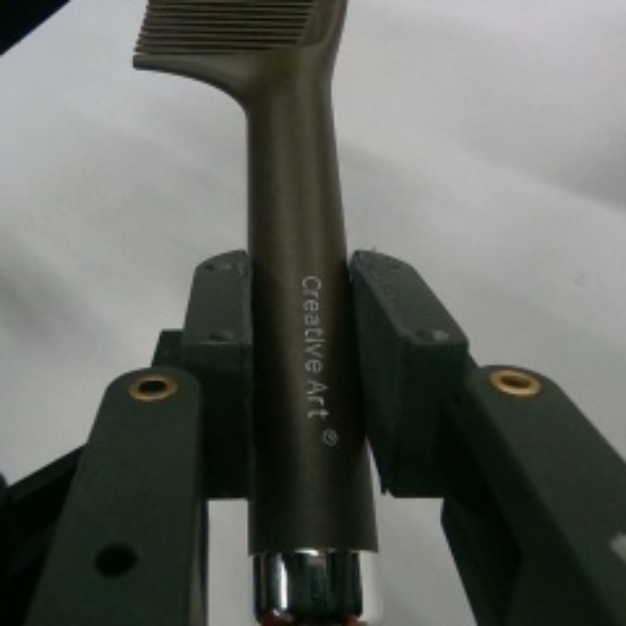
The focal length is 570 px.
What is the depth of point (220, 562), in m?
0.16
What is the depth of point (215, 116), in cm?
27.9
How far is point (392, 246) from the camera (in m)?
0.20
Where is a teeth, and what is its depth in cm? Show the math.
Pixel: (212, 27)
Endpoints: (142, 27), (303, 27)
Span in the image = 303 − 142 = 161 px
Actual span ≈ 3.8 cm
Depth = focal length × actual span ÷ span in the image = 570 × 3.8 ÷ 161 = 13.5 cm
